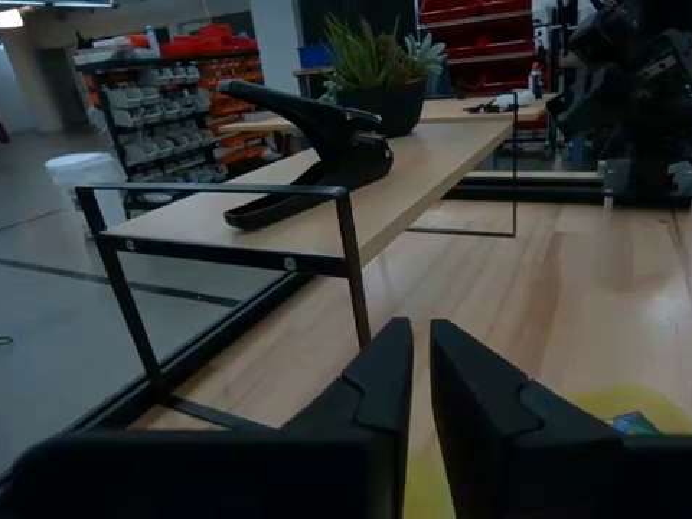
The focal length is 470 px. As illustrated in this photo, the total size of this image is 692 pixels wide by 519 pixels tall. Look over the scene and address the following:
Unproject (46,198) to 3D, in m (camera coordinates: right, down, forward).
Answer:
(-2.447, -0.502, 4.029)

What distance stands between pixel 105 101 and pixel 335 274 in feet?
12.15

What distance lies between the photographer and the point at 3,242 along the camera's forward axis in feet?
12.06

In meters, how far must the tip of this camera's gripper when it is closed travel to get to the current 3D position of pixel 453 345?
0.02

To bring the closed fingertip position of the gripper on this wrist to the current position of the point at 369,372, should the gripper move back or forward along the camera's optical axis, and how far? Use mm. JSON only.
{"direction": "back", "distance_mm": 32}

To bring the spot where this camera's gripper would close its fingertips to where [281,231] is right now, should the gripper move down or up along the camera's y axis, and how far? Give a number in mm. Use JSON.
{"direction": "up", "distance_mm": 36}

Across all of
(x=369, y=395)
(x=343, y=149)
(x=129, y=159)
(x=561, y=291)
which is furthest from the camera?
(x=129, y=159)

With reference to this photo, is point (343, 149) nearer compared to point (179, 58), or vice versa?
point (343, 149)

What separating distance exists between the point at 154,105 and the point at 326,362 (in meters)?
3.63

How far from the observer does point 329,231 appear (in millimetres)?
264

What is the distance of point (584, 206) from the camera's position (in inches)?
25.81

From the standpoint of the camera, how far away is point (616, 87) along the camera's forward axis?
484 mm

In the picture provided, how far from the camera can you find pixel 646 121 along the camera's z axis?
0.56 meters

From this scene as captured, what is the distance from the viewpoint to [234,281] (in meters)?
2.59

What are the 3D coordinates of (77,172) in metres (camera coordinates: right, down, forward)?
(-1.751, -0.570, 3.196)

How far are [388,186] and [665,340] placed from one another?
0.24m

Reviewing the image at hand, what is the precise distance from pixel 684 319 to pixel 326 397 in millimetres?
407

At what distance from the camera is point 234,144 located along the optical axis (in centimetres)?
386.5

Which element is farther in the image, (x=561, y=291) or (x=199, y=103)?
(x=199, y=103)

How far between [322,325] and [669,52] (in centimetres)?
45.0

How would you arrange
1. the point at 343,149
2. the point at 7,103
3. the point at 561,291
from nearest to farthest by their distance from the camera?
the point at 343,149
the point at 561,291
the point at 7,103

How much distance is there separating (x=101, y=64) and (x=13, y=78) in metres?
1.39

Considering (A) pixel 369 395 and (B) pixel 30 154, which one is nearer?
(A) pixel 369 395

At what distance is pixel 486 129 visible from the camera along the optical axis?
1.613 ft

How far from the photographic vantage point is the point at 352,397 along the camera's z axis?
6.8cm

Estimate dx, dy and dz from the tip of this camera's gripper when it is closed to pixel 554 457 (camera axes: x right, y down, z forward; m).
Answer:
(0.003, 0.002, -0.059)

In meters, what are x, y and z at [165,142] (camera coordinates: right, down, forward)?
(-1.351, -0.883, 3.631)
